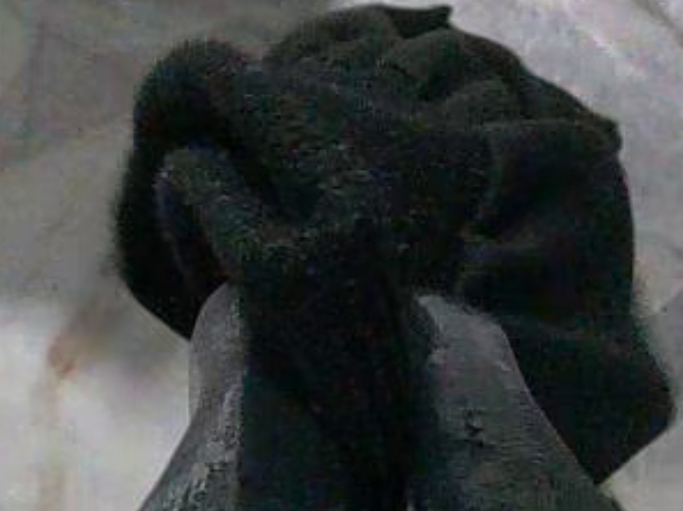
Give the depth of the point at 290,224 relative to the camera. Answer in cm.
approx. 6.9cm

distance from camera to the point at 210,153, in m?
approx. 0.082m

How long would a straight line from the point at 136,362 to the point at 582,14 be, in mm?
approx. 381mm

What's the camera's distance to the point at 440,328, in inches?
approx. 2.9in

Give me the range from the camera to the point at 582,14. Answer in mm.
approx. 624mm

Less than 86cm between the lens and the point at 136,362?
yep

